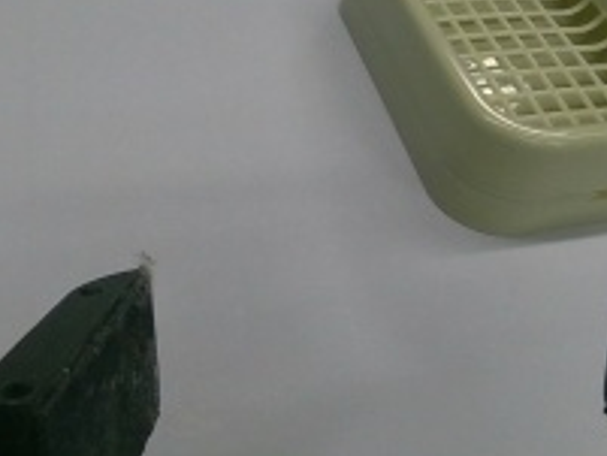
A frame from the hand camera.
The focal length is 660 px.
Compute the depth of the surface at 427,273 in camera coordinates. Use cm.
17.1 centimetres or so.

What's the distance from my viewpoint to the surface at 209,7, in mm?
The camera is 237 millimetres from the surface at 209,7.

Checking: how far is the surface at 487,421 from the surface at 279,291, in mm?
Somewhere around 58 millimetres.

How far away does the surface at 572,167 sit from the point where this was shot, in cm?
Roughly 16.8 centimetres.

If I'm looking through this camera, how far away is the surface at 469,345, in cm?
15.8 centimetres from the camera.

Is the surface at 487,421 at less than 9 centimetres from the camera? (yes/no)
No.

